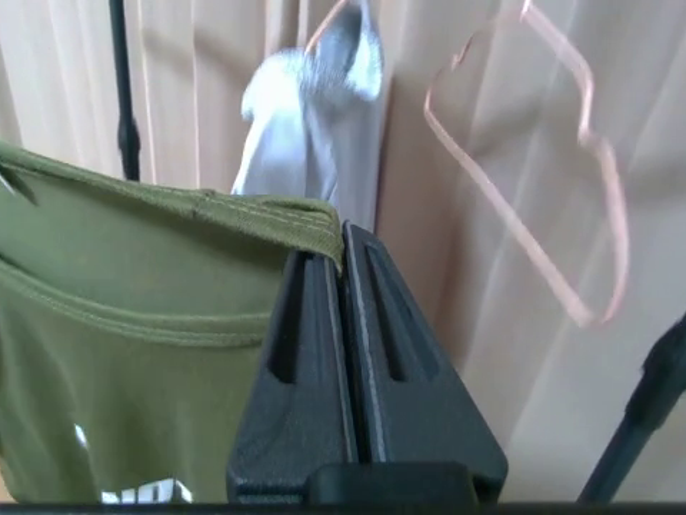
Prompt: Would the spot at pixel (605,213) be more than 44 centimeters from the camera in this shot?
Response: yes

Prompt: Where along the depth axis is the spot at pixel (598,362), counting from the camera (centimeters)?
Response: ~65.6 centimeters

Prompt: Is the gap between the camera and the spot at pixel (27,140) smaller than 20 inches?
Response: no

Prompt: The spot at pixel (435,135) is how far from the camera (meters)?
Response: ~0.656 meters

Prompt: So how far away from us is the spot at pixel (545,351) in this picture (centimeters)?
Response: ~68.9 centimeters

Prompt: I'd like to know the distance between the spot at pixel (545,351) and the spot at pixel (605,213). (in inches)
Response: ~8.5 inches

